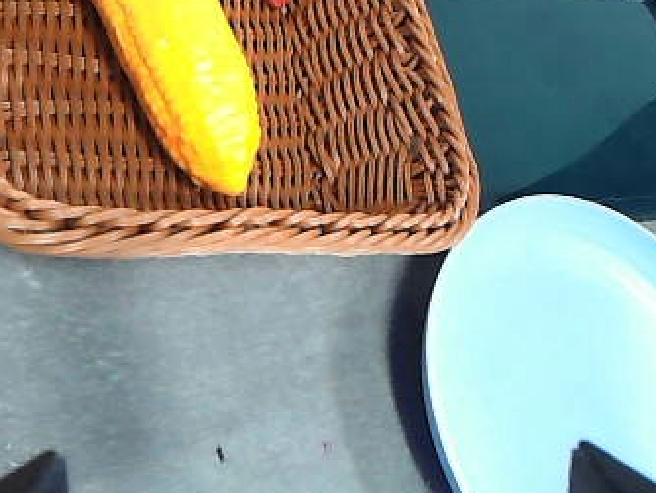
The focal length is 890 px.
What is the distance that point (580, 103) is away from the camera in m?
0.500

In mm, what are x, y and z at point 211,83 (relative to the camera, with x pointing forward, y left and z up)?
(314, 41, 57)

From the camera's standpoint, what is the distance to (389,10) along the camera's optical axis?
374 millimetres

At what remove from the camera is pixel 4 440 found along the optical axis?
0.283m

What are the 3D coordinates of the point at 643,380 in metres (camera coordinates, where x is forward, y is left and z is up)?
(0.434, -0.153, -0.065)

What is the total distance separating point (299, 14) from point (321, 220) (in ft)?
0.459

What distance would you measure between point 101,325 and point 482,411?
163mm

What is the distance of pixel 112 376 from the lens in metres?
0.308

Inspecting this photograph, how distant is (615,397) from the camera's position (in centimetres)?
41.9

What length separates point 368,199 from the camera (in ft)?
1.184

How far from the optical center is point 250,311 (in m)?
0.346

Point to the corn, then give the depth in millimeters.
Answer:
(164, 20), 316 millimeters

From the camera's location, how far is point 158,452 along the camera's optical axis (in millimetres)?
305

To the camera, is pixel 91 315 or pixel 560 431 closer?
pixel 91 315

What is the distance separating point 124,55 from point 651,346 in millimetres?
292

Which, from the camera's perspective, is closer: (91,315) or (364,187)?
(91,315)

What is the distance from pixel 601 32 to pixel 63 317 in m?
0.378

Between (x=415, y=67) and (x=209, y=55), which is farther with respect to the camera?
(x=415, y=67)
